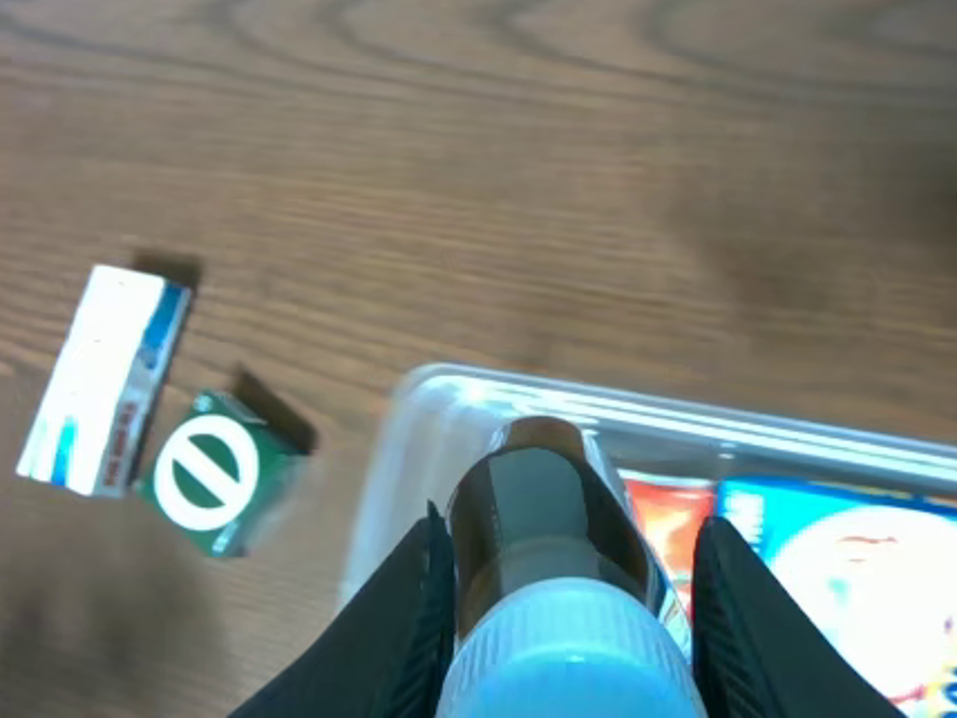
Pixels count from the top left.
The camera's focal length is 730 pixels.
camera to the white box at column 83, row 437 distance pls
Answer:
381 millimeters
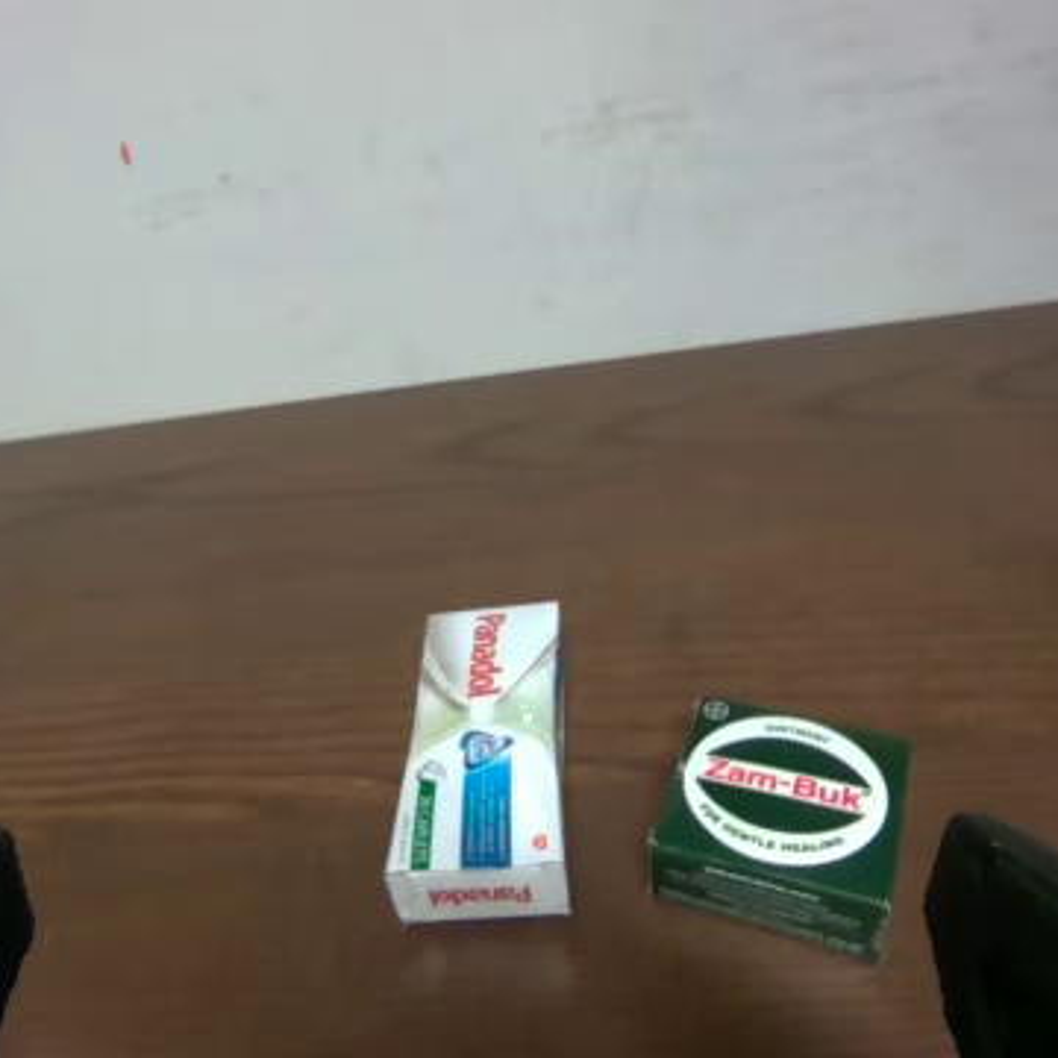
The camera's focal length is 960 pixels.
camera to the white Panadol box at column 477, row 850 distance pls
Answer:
268 millimeters
